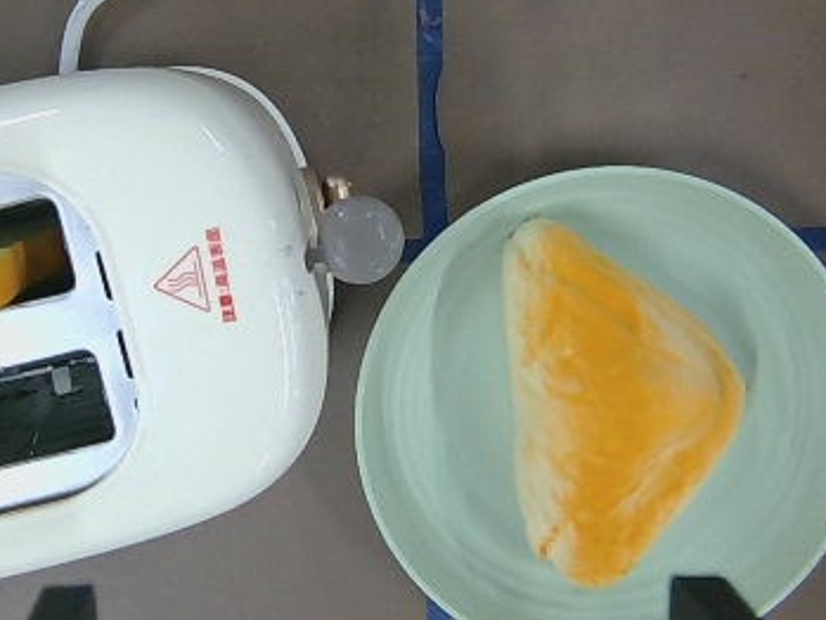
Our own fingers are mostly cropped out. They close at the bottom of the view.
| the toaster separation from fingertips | 0.148 metres |
